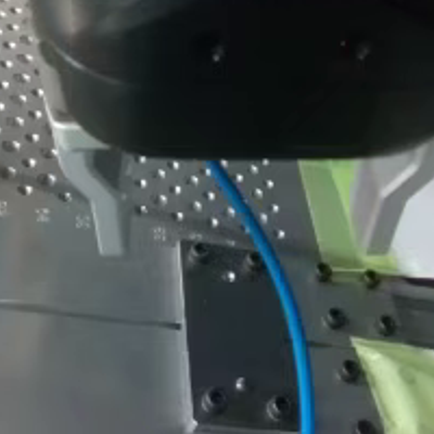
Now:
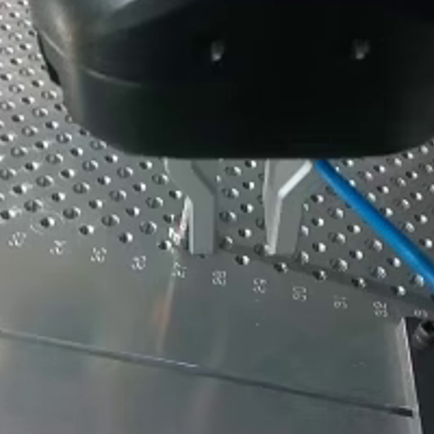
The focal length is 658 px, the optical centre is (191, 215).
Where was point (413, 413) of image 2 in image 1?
[181, 326]
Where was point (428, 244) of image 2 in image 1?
[207, 172]
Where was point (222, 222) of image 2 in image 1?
[5, 152]
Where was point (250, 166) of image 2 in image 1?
[39, 95]
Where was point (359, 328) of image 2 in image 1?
[138, 253]
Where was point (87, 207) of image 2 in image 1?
out of view
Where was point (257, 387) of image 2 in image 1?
[34, 313]
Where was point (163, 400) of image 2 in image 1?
out of view
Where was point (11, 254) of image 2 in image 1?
out of view
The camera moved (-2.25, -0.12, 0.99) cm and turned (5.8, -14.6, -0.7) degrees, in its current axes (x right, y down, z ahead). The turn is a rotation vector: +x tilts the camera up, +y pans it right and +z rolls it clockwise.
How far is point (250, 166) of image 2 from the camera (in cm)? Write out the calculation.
In image 1: (39, 95)
Lens distortion: small
Without the rotation = (39, 95) rotated by (-5.8, 14.6, 0.7) degrees = (211, 164)
Parallax in x = 211 - 250 = -39 px
Pixels from centre = 211 - 191 = 20 px
Depth = (focal length · move right - pixels from centre · move ahead) / parallax = (658 · (-2.25) - 20 · 0.99) / (-39) = (-1480.5 - 19.8) / (-39) = -1500.3 / (-39) = 38.5 cm
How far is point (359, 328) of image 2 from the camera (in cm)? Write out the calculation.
In image 1: (138, 253)
Lens distortion: small
Without the rotation = (138, 253) rotated by (-5.8, 14.6, 0.7) degrees = (307, 322)
Parallax in x = 307 - 359 = -52 px
Pixels from centre = 307 - 191 = 116 px
Depth = (focal length · move right - pixels from centre · move ahead) / parallax = (658 · (-2.25) - 116 · 0.99) / (-52) = (-1480.5 - 114.84) / (-52) = -1595.34 / (-52) = 30.7 cm
